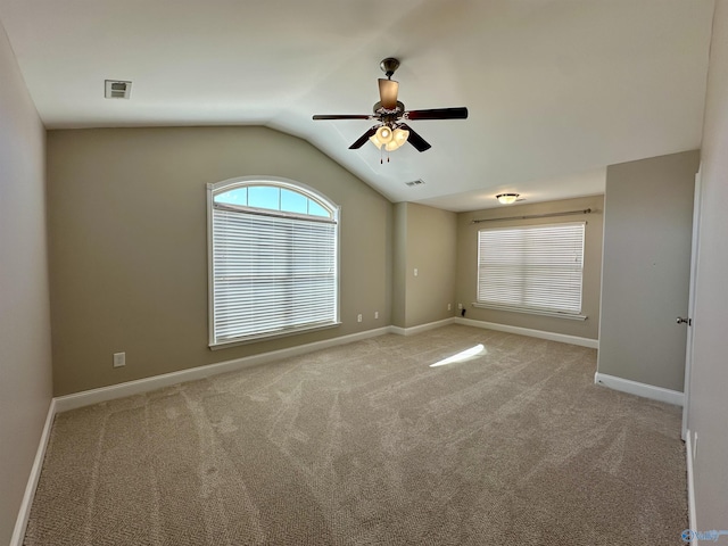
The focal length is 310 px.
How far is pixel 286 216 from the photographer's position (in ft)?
14.2

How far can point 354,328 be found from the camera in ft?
17.2

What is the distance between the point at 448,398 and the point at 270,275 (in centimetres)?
267

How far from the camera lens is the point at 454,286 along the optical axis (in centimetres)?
678

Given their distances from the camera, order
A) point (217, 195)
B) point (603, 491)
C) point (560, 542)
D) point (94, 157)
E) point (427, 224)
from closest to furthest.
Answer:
point (560, 542)
point (603, 491)
point (94, 157)
point (217, 195)
point (427, 224)

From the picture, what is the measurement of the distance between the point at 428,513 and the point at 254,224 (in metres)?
3.49

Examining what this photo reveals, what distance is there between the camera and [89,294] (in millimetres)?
2938

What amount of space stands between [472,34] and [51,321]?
4.20 meters

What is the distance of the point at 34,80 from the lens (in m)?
2.00

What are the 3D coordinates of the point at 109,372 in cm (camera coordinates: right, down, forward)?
(-248, 97, 306)

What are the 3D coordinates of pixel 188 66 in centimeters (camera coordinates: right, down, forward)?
(-121, -142, 216)

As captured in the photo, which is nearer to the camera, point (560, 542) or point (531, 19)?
point (560, 542)

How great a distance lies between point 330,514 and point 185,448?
126 cm

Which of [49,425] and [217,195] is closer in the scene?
[49,425]

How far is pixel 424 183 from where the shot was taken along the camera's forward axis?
4.82 meters

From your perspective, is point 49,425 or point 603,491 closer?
point 603,491

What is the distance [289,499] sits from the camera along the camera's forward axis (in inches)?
71.3

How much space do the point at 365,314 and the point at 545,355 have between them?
2784 millimetres

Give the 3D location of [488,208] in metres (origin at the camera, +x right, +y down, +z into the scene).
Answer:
(2.47, -1.27, 6.21)

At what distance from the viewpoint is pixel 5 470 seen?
136 centimetres

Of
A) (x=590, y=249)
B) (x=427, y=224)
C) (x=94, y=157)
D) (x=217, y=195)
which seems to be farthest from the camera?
(x=427, y=224)

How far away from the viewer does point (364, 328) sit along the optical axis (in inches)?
213

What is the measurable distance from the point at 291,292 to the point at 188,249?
145 cm
